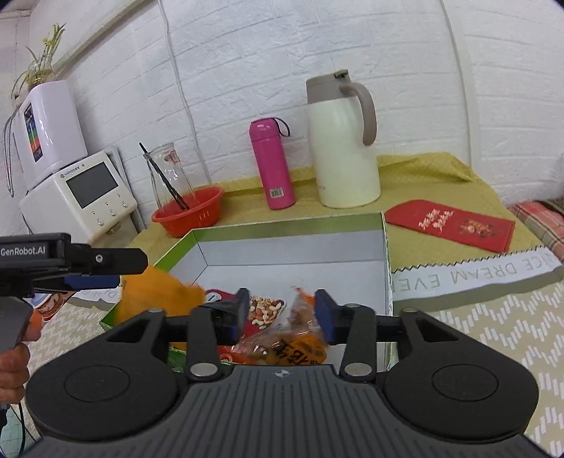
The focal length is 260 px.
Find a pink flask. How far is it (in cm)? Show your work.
Position in the image: (265, 132)
Edges: (266, 118), (286, 207)
Size in the image = sqrt((286 - 266)^2 + (207 - 118)^2) = 91 px
True size ≈ 19.7 cm
Distance = focal length * true size / size in the image = 260 * 19.7 / 91 = 56.3 cm
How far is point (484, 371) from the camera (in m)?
0.044
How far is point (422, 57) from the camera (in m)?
0.423
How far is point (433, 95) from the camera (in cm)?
45.8
